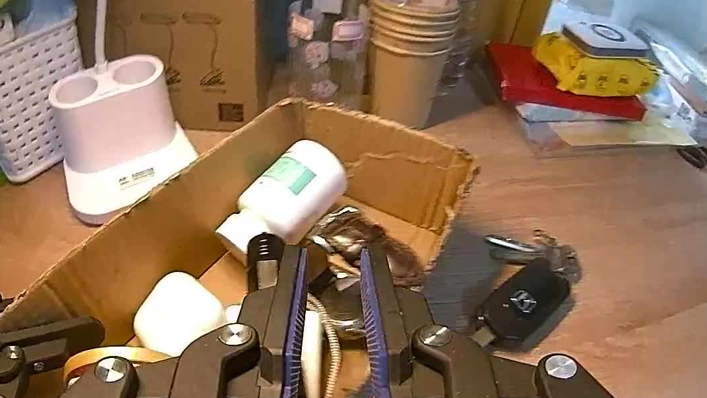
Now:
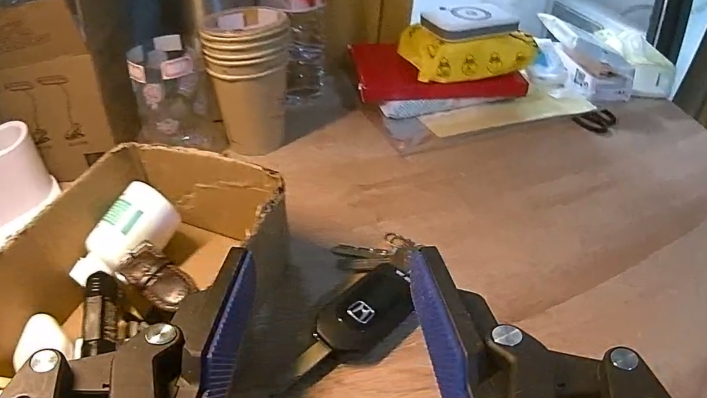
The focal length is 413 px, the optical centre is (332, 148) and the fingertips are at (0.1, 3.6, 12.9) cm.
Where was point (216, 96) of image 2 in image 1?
[371, 67]
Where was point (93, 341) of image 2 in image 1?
[264, 309]
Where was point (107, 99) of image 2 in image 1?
[257, 50]
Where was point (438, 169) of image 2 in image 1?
[570, 175]
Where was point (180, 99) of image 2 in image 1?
[343, 64]
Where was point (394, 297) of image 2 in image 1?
[552, 291]
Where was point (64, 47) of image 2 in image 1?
out of view
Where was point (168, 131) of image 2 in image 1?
[323, 94]
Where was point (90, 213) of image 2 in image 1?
[246, 167]
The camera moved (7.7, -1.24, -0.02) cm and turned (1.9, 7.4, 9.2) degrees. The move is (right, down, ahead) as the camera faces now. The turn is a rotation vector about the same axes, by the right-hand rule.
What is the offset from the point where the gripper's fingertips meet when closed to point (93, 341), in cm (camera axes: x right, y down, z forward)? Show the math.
Same point in image 1: (264, 309)
Lens distortion: too large to triangulate
Depth ≈ 15.3 cm
Right of the camera ≈ -11.1 cm
Down from the camera ≈ 9.0 cm
From the fingertips = (right, down, depth) - fingertips = (-11.1, 9.0, 15.3) - (0.1, 3.6, 12.9) = (-11.2, 5.4, 2.4) cm
If I closed now, would that point be between the fingertips? no
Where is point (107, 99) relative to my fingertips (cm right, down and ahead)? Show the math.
Same point in image 1: (257, 50)
Lens distortion: too large to triangulate
Depth ≈ 30.1 cm
Right of the camera ≈ -18.5 cm
Down from the camera ≈ -4.1 cm
From the fingertips = (right, down, depth) - fingertips = (-18.5, -4.1, 30.1) - (0.1, 3.6, 12.9) = (-18.6, -7.7, 17.2) cm
If I closed now, would that point be between the fingertips? no
